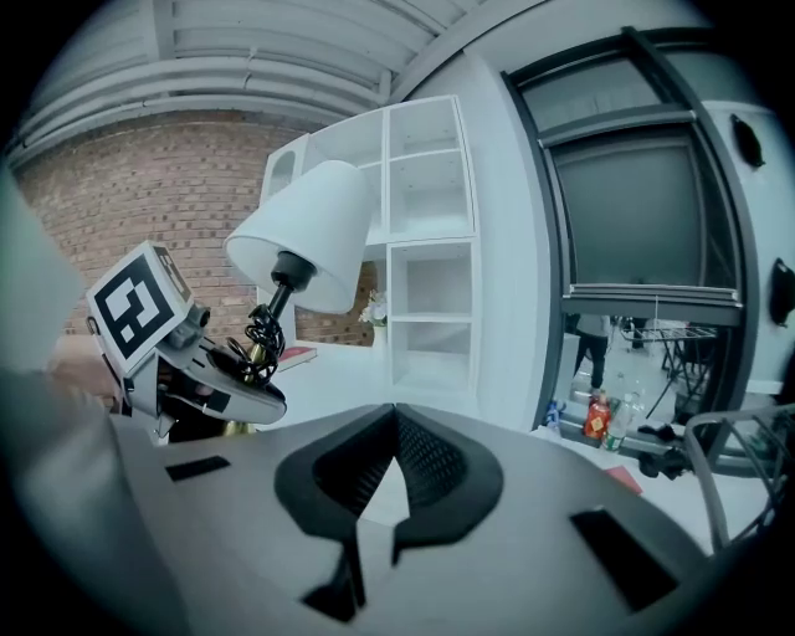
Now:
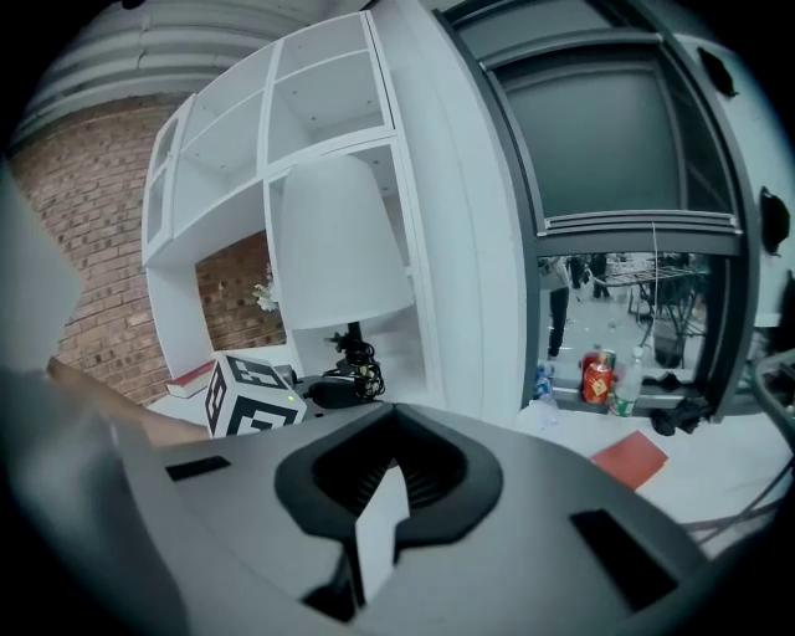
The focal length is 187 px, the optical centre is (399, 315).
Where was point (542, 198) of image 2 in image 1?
[571, 265]
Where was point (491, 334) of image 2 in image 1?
[514, 365]
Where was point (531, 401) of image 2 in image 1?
[539, 426]
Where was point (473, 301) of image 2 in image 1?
[505, 341]
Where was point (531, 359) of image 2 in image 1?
[545, 394]
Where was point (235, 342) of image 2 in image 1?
[311, 335]
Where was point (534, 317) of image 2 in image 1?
[552, 359]
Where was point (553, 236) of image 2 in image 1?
[575, 299]
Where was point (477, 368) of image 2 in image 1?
[501, 388]
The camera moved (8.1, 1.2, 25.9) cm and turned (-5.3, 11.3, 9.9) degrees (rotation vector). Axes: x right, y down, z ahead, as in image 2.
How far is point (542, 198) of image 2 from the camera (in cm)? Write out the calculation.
Same point in image 1: (571, 265)
Lens distortion: too large to triangulate
Depth ≈ 48.0 cm
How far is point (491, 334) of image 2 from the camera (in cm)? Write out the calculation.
Same point in image 1: (514, 365)
Lens distortion: too large to triangulate
Depth ≈ 46.0 cm
